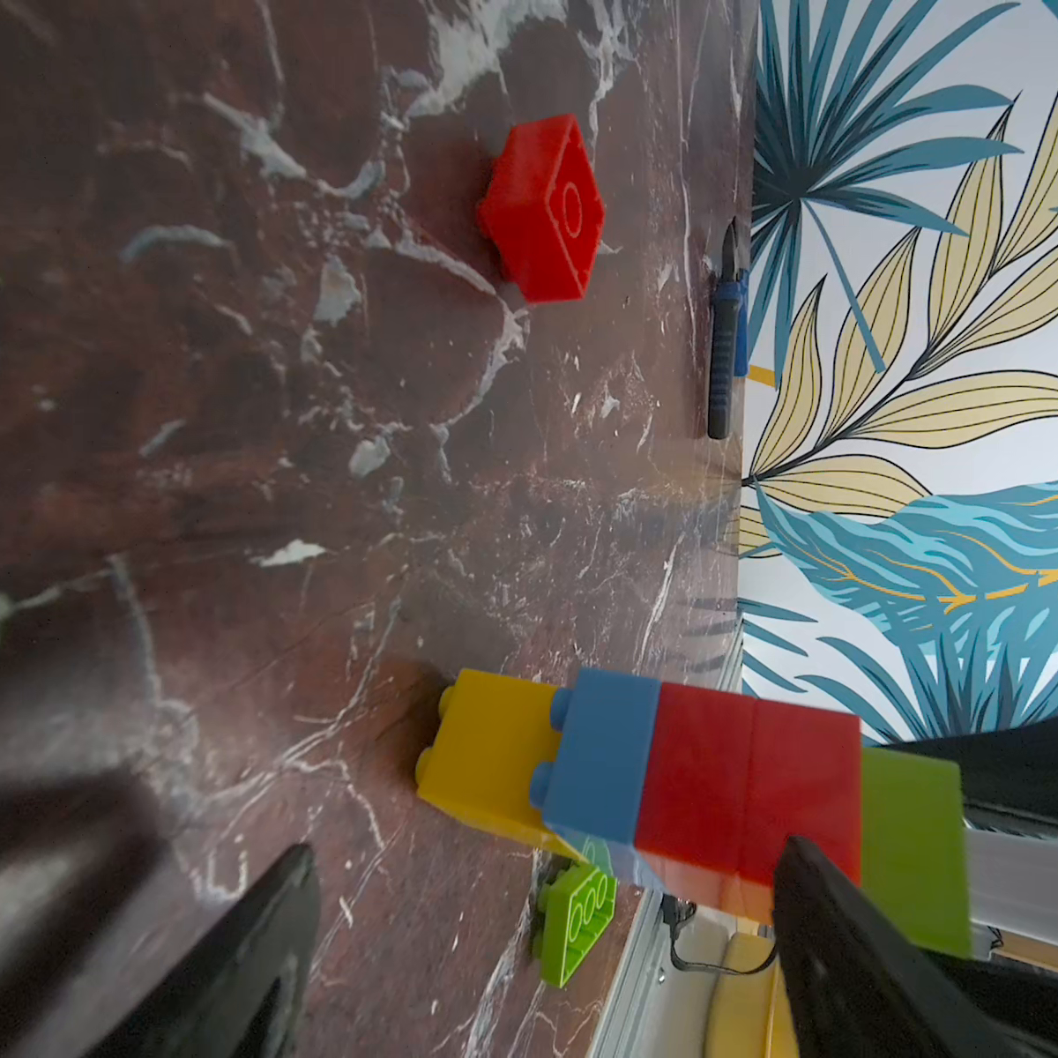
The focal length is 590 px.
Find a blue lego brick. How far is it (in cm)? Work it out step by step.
Position in the image: (587, 799)
Endpoints: (559, 749), (647, 765)
Size in the image = √((647 − 559)² + (765 − 749)²) = 89 px
Actual size ≈ 1.8 cm
Depth = focal length × actual size / size in the image = 590 × 1.8 / 89 = 11.9 cm
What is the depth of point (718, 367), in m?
0.462
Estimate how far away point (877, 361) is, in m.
0.653
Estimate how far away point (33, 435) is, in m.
0.076
